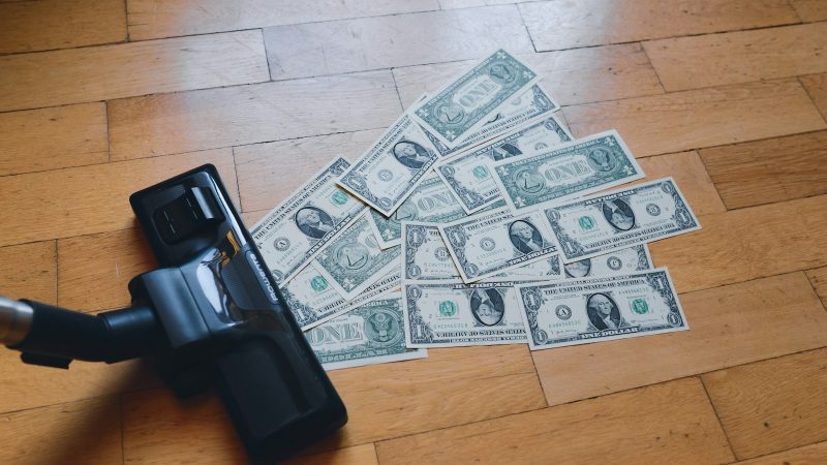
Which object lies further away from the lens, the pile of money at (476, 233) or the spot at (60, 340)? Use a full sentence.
Ranking the pile of money at (476, 233) and the spot at (60, 340) by depth, the farther comes out as the pile of money at (476, 233).
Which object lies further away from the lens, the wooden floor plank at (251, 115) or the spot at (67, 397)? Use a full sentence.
Ranking the wooden floor plank at (251, 115) and the spot at (67, 397) by depth, the farther comes out as the wooden floor plank at (251, 115).
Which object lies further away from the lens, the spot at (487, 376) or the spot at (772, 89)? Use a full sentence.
Ranking the spot at (487, 376) and the spot at (772, 89) by depth, the farther comes out as the spot at (772, 89).
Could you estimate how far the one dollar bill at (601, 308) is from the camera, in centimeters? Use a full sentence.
From where the picture was taken, the one dollar bill at (601, 308) is about 115 centimeters away.
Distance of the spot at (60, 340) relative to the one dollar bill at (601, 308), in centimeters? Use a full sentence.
Between the one dollar bill at (601, 308) and the spot at (60, 340), the distance is 52 centimeters.
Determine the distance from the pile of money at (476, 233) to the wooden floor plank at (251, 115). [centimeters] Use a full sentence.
Measured point to point, the pile of money at (476, 233) and the wooden floor plank at (251, 115) are 27 centimeters apart.
